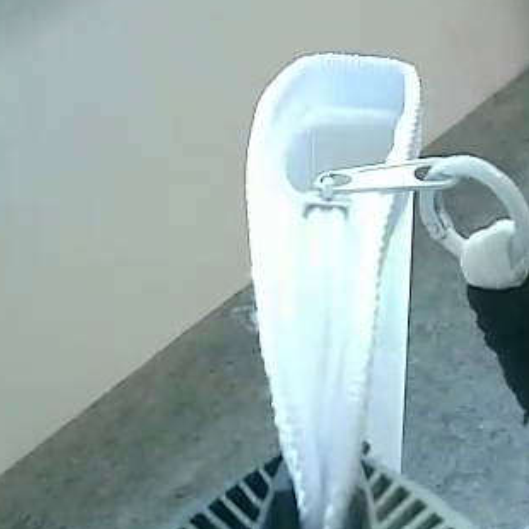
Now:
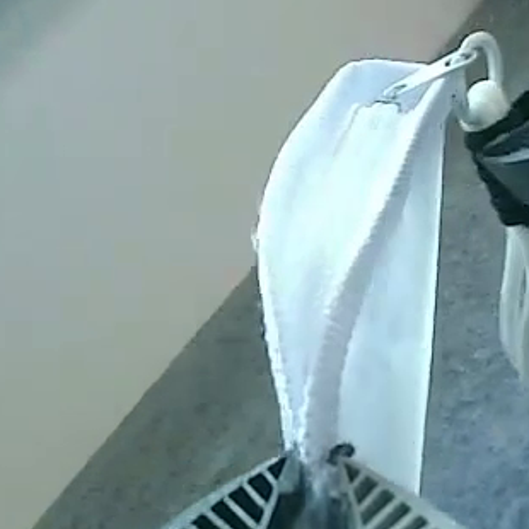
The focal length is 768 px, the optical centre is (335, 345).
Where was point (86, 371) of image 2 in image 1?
[62, 348]
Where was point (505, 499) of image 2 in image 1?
out of view
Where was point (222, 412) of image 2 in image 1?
[196, 421]
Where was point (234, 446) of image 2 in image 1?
[202, 460]
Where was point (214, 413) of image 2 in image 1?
[186, 421]
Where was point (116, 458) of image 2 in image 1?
[74, 445]
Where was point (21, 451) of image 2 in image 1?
out of view
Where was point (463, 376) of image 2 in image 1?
[458, 440]
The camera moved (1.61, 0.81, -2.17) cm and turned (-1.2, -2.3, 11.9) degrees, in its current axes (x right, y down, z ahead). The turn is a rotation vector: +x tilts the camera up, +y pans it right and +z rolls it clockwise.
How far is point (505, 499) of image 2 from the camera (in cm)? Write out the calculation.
In image 1: out of view, so can't triangulate
Estimated depth ≈ 32.7 cm
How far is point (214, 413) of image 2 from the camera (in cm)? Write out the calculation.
In image 1: (186, 421)
Lens distortion: small
With the camera's turn undone = (186, 421) rotated by (1.2, 2.3, -11.9) degrees = (235, 430)
Parallax in x = 235 - 214 = 21 px
Pixels from centre = 235 - 335 = -100 px
Depth = (focal length · move right - pixels from centre · move ahead) / parallax = (768 · 1.61 - (-100) · (-2.17)) / 21 = (1236.48 - 217) / 21 = 1019.48 / 21 = 48.5 cm
